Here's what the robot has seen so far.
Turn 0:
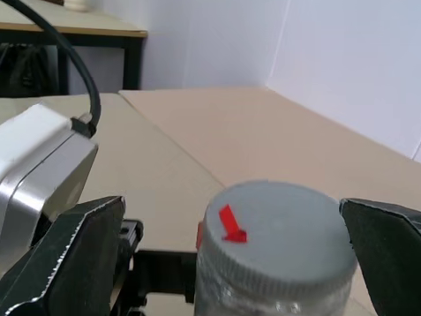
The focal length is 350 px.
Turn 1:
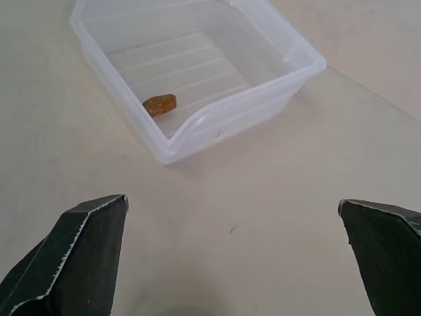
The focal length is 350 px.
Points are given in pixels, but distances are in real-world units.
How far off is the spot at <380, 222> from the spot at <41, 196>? Best guess: 0.163 m.
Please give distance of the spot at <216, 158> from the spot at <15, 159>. That's roughly 0.118 m.
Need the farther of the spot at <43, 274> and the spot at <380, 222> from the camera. The spot at <380, 222>, it's more distant.
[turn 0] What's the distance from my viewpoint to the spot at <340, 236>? Approximately 0.097 m.
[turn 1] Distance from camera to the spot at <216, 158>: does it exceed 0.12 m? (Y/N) Y.
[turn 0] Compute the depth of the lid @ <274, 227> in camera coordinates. Roughly 0.098 m from the viewpoint.
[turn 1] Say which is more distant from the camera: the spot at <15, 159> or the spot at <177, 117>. The spot at <177, 117> is the farther one.
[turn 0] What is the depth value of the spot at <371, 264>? 0.087 m.
